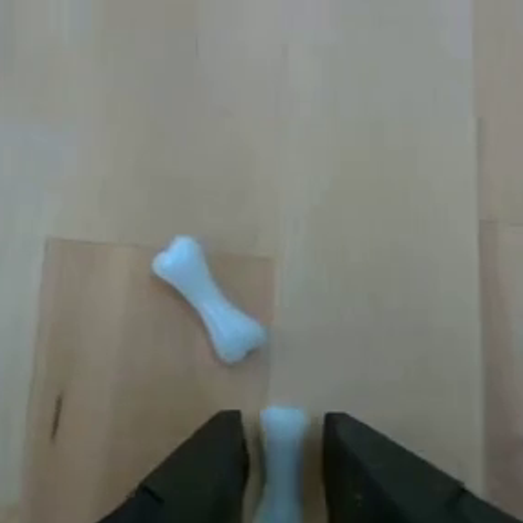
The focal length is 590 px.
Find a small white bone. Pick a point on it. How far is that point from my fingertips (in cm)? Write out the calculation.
Where the fingertips would meet: pixel (283, 438), depth ≈ 11.0 cm
Small white bone: pixel (236, 335), depth ≈ 10.9 cm
Ahead = object depth − fingertip depth = 10.9 − 11.0 = -0.1 cm
Right of the fingertips ≈ -0.9 cm
Down from the fingertips ≈ -1.9 cm
Straight-line distance = √(ahead² + right² + down²) = √((-0.1)² + (-0.9)² + (-1.9)²) = 2.1 cm
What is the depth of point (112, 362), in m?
0.107
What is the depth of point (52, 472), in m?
0.103
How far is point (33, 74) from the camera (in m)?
0.113
